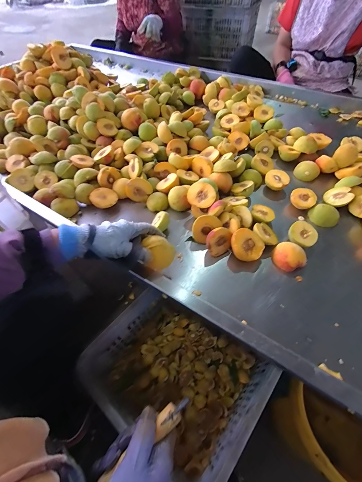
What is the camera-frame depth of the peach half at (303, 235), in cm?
50.2
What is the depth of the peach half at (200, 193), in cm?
54.1
